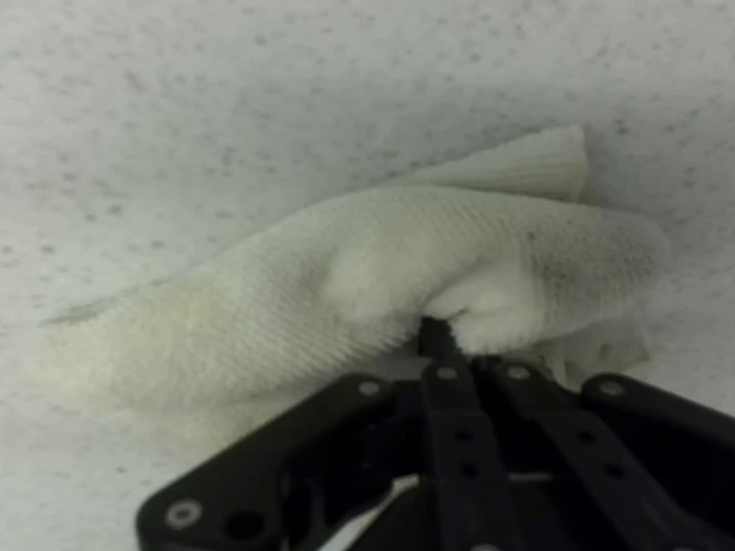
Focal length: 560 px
If you measured straight from the spot at pixel (207,52) to the spot at pixel (258,190) with a ruler, what would you get in centimeters? Round it. Reply in plain English. Answer: The straight-line distance between the spot at pixel (207,52) and the spot at pixel (258,190) is 4 cm.
Let me know whether the spot at pixel (258,190) is farther from the camera than 10 cm. True or false? Answer: True
Please determine how far apart the spot at pixel (427,360) and the spot at pixel (4,464) are. Use centimeters. Round it. Reply in plain English. Answer: distance from the spot at pixel (427,360) to the spot at pixel (4,464) is roughly 14 cm
how far away is the spot at pixel (514,42) from the camera in this shot
Use centimeters. Round it. Reply in plain English. Answer: Seen from the camera, the spot at pixel (514,42) lies at a depth of 15 cm.
Camera distance of the spot at pixel (4,464) in centimeters? Round it. Reply in plain English. Answer: Along the camera's viewing axis, the spot at pixel (4,464) is 18 cm out.
